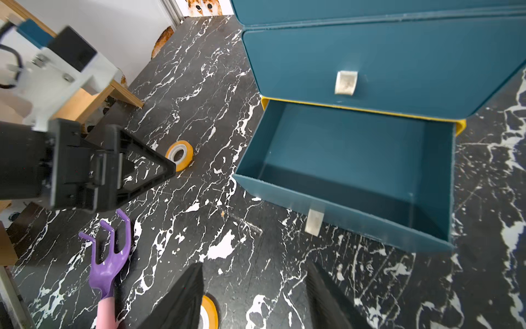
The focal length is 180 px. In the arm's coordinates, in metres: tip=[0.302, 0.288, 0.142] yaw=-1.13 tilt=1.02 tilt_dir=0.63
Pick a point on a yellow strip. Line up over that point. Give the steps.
Yellow strip: at (461, 122)
Going straight down, the gripper lands at: (289, 277)
Gap right in the picture ~ 0.159 m
Gap up in the picture ~ 0.102 m
Picture right, in the arm's axes = (cos(yaw), sin(yaw)) = (cos(-1.13), sin(-1.13)) = (0.427, -0.904)
Picture up, in the arm's axes = (-sin(yaw), cos(yaw)) = (0.904, 0.427)
Move = gap right * picture right + gap up * picture up = 0.159 * (0.427, -0.904) + 0.102 * (0.904, 0.427) = (0.160, -0.100) m
New position = tip + move = (0.302, 0.288) + (0.160, -0.100) = (0.462, 0.188) m
Length of the move = sqrt(0.160**2 + (-0.100)**2) = 0.189 m
Already lined up (within 0.02 m)? 0.189 >= 0.02, so no
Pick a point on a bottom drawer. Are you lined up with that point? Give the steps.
Bottom drawer: at (364, 167)
Going straight down, the gripper lands at: (289, 277)
Gap right in the picture ~ 0.103 m
Gap up in the picture ~ 0.111 m
Picture right, in the arm's axes = (cos(yaw), sin(yaw)) = (cos(-1.13), sin(-1.13)) = (0.427, -0.904)
Picture up, in the arm's axes = (-sin(yaw), cos(yaw)) = (0.904, 0.427)
Move = gap right * picture right + gap up * picture up = 0.103 * (0.427, -0.904) + 0.111 * (0.904, 0.427) = (0.144, -0.046) m
New position = tip + move = (0.302, 0.288) + (0.144, -0.046) = (0.446, 0.242) m
Length of the move = sqrt(0.144**2 + (-0.046)**2) = 0.151 m
Lined up (within 0.02 m)? 0.151 >= 0.02, so no
